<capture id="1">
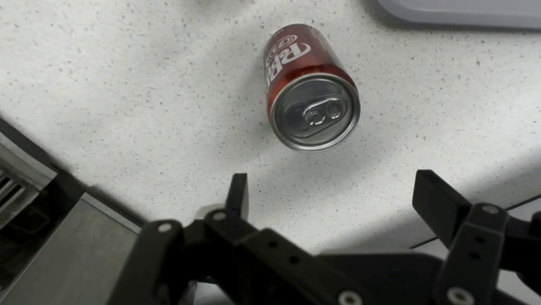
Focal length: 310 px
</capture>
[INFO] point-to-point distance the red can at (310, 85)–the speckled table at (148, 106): 18.0 cm
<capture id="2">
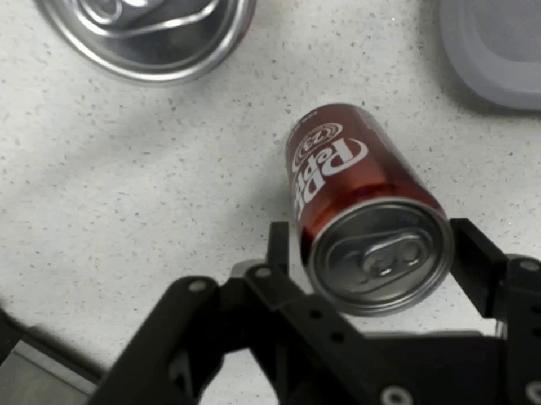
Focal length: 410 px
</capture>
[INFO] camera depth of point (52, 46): 21.1 cm
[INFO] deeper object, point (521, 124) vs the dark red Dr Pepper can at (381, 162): point (521, 124)
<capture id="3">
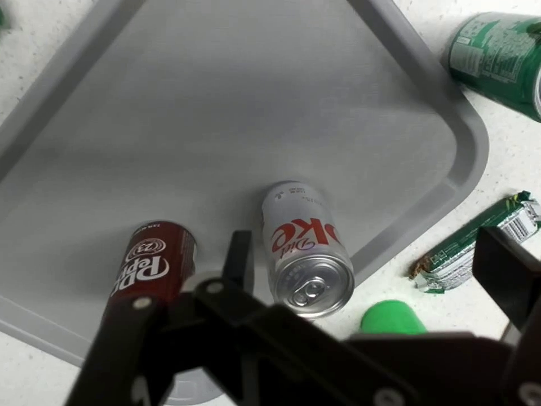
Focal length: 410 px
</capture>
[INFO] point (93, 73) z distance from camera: 29.1 cm
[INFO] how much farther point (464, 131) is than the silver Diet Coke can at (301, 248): 6.3 cm
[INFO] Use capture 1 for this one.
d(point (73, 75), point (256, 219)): 24.5 cm
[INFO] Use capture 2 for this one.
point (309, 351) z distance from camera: 8.3 cm
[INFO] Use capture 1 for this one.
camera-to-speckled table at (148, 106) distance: 28.9 cm
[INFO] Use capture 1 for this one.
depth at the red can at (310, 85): 17.3 cm
